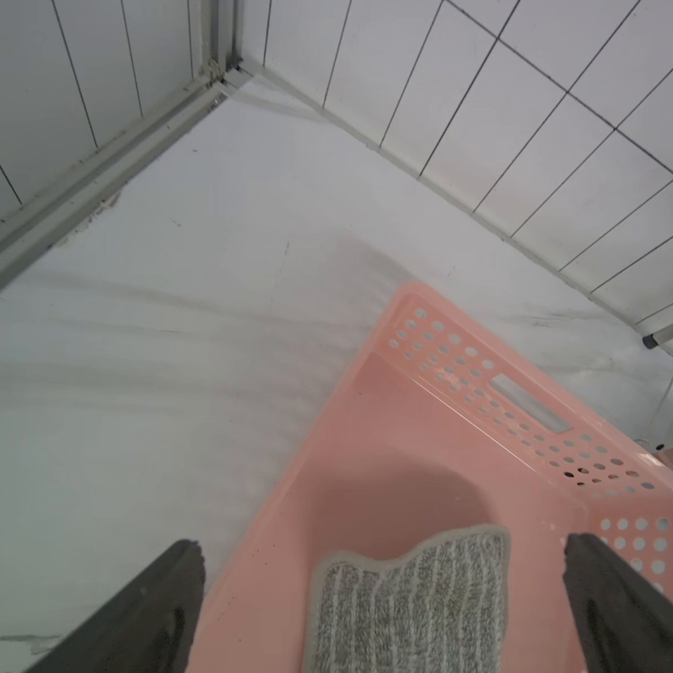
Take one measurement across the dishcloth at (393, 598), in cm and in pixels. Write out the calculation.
True span: about 13.2 cm
Edge pixels: (309, 598), (506, 598)
Span in the image = 506 - 309 = 197 px
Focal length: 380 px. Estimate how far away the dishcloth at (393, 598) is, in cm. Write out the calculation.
Distance from the camera = focal length * true span / span in the image = 380 * 13.2 / 197 = 25.5 cm
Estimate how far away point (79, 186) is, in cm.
31.9
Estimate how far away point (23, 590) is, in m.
0.19
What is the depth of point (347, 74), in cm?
39.5
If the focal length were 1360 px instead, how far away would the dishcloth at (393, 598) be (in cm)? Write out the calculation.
Distance from the camera = focal length * true span / span in the image = 1360 * 13.2 / 197 = 91.1 cm
